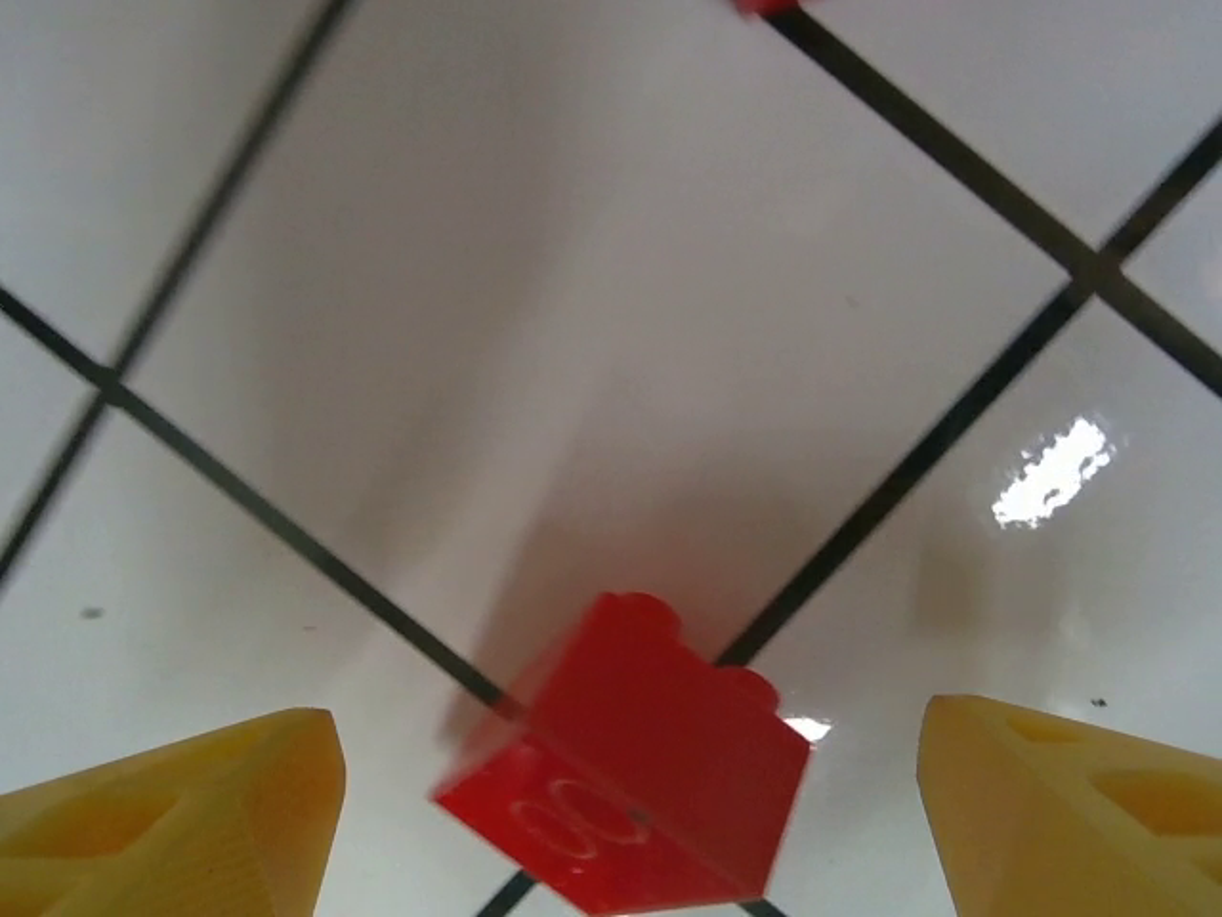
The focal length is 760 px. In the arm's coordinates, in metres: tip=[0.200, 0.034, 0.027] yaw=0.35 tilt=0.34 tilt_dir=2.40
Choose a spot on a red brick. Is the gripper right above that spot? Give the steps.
Red brick: at (631, 763)
Going straight down, the gripper lands at: (627, 745)
Offset right in the picture ≈ 0.002 m
Offset up in the picture ≈ 0.003 m
Picture right, in the arm's axes = (cos(yaw), sin(yaw)) = (cos(0.35), sin(0.35)) = (0.939, 0.343)
Picture up, in the arm's axes = (-sin(yaw), cos(yaw)) = (-0.343, 0.939)
Move = offset right · picture right + offset up · picture up = 0.002 · (0.939, 0.343) + 0.003 · (-0.343, 0.939) = (0.001, 0.004) m
Target = tip + move = (0.200, 0.034) + (0.001, 0.004) = (0.201, 0.038) m
Distance to move = √(0.001² + 0.004²) = 0.004 m
Lined up (within 0.02 m)? 0.004 < 0.02, so yes
